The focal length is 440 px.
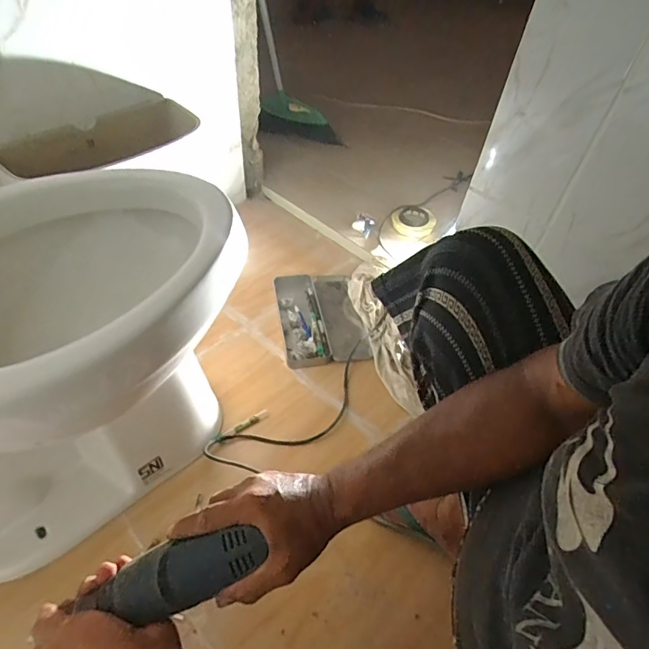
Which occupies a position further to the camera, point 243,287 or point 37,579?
point 243,287

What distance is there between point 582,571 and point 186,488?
0.643 metres

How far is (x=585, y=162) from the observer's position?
59.0cm

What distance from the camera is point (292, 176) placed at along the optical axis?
1.352 m

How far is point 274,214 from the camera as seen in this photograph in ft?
4.208

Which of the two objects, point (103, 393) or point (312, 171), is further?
point (312, 171)

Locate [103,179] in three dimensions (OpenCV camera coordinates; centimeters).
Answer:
(-29.5, -19.4, 58.2)

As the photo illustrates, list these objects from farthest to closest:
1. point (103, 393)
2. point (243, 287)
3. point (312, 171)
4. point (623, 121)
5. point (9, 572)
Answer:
point (312, 171) → point (243, 287) → point (9, 572) → point (623, 121) → point (103, 393)

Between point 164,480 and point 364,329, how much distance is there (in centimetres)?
50.8

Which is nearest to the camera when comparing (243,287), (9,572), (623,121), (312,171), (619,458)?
(619,458)

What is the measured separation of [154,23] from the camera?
0.924 meters

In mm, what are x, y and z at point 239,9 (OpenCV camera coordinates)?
(-198, -732, 1017)

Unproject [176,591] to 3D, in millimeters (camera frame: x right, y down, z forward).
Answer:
(-129, 233, 382)

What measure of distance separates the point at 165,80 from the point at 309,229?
1.641 ft

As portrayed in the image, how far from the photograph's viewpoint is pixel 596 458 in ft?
0.791

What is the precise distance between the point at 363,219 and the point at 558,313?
0.799m

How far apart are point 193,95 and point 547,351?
1.023 metres

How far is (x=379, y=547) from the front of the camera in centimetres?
71.0

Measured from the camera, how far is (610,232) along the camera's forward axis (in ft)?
1.948

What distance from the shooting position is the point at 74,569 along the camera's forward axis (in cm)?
65.5

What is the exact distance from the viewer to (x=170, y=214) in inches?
23.13

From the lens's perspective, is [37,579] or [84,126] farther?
[84,126]

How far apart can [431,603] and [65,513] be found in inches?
22.53
